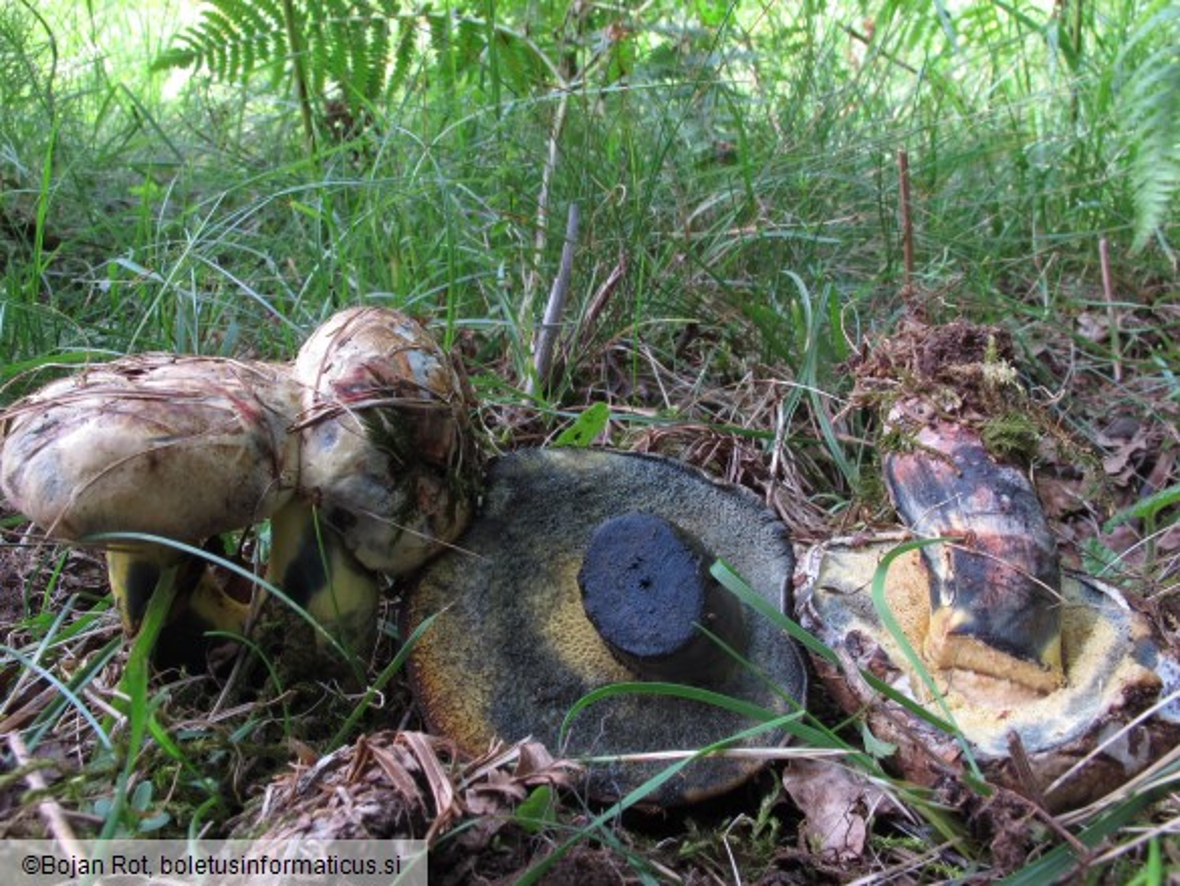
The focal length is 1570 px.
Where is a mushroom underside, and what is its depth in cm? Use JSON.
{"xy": [991, 705], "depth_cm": 40.8}
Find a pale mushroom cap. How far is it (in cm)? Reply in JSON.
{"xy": [386, 436], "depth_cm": 42.9}
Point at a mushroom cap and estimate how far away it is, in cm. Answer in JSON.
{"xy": [551, 634], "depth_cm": 45.6}
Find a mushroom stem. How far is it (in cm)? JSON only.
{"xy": [981, 558], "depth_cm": 42.2}
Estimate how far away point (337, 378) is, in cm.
43.1
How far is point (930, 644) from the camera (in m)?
0.425
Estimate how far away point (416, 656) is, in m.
0.444
